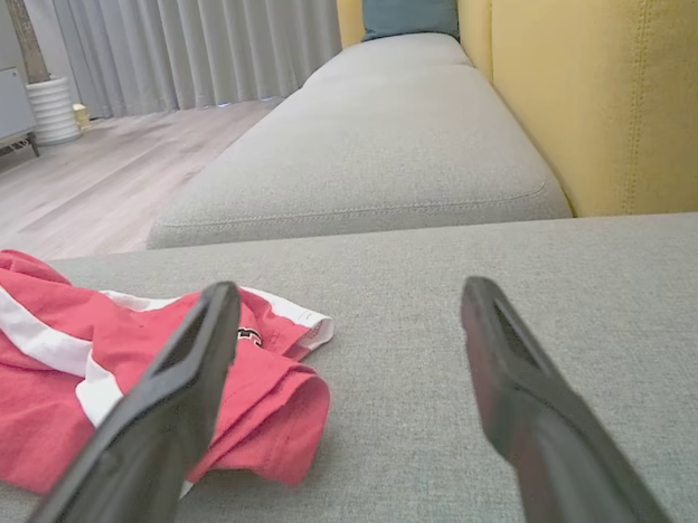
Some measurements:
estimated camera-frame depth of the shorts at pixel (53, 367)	297 mm
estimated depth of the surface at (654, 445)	233 mm
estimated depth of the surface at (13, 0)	3040 mm
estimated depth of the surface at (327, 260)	436 mm
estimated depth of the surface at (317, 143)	837 mm
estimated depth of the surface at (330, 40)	3618 mm
